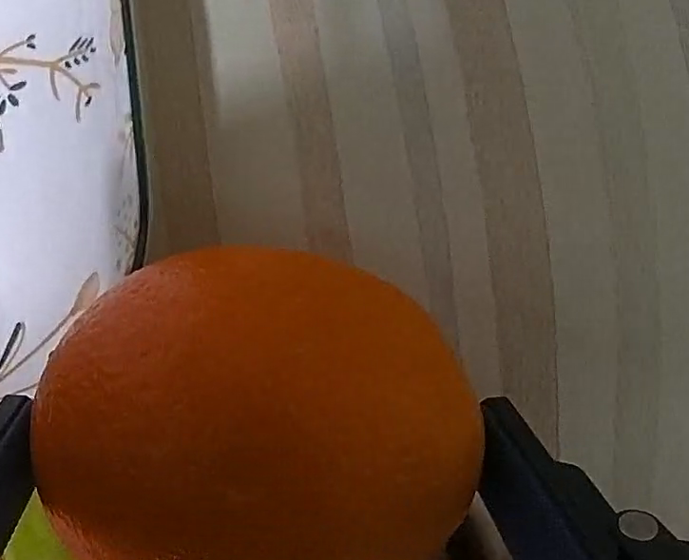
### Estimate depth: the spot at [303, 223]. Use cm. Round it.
14 cm.

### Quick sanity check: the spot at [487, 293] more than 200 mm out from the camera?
No.

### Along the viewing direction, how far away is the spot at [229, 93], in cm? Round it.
14 cm.

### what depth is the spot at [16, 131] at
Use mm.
146 mm.

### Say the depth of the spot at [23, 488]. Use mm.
89 mm.

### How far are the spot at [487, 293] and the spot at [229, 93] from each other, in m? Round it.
0.08 m.

